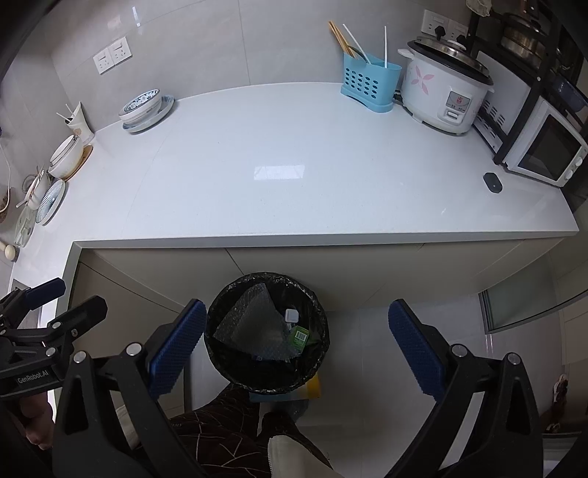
[request] Check which of the point at <283, 125> and the point at <192, 418> is farther from the camera.
[reply] the point at <283, 125>
[request] Check which of the point at <434, 363> and the point at <225, 148> is farther from the camera.
[reply] the point at <225, 148>
[request] Estimate how far from the lens the point at <337, 274> is. (in centimetres)
[reply] ~54.4 centimeters
[request] Let me know the depth of the point at <373, 125>. (in centimetres)
[reply] ~47.4 centimeters
[request] Next, the distance between the point at <373, 125> and the point at <283, 125>. (in centimetres)
[reply] ~21.4 centimeters
